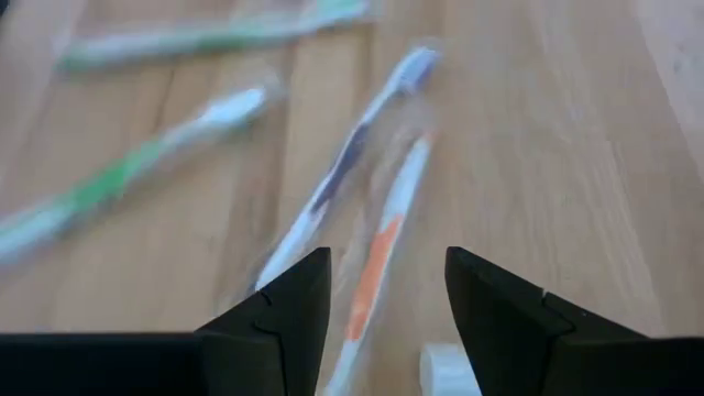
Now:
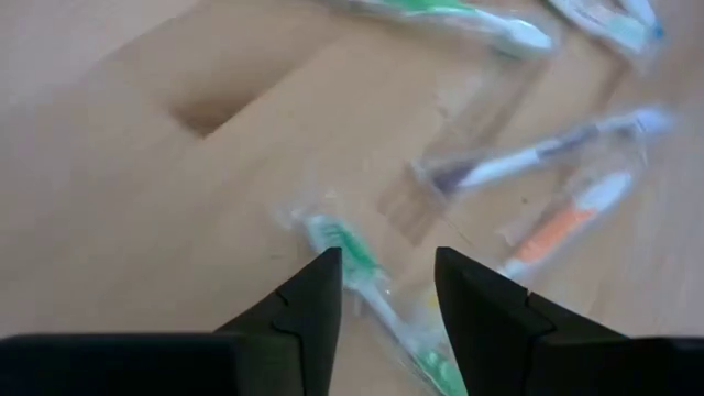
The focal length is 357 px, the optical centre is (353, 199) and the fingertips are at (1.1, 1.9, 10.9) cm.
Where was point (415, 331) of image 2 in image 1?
out of view
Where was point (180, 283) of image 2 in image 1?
out of view
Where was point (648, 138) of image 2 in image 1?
[422, 84]
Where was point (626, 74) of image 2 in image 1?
[374, 34]
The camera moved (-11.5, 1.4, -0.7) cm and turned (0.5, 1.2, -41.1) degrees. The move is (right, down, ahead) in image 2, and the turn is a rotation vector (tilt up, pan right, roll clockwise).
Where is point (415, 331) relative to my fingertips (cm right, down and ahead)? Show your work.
Match in image 1: out of view, so can't triangulate
Depth by eye: about 14.5 cm
Right of the camera = (x - centre x) * depth / focal length = (415 - 353) * 14.5 / 357 = 2.5 cm
Down from the camera = (y - centre y) * depth / focal length = (331 - 199) * 14.5 / 357 = 5.4 cm
Offset = (right, down, depth) - fingertips = (2.5, 5.4, 14.5) - (1.1, 1.9, 10.9) = (1.4, 3.5, 3.6) cm
Would the fingertips close on that exact spot? no
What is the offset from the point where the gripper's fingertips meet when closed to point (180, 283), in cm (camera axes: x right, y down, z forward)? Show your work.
Match in image 1: out of view, so can't triangulate
Depth by eye: about 12.1 cm
Right of the camera = (x - centre x) * depth / focal length = (180 - 353) * 12.1 / 357 = -5.9 cm
Down from the camera = (y - centre y) * depth / focal length = (283 - 199) * 12.1 / 357 = 2.8 cm
Offset = (right, down, depth) - fingertips = (-5.9, 2.8, 12.1) - (1.1, 1.9, 10.9) = (-7.0, 0.9, 1.2) cm
Would the fingertips close on that exact spot? no
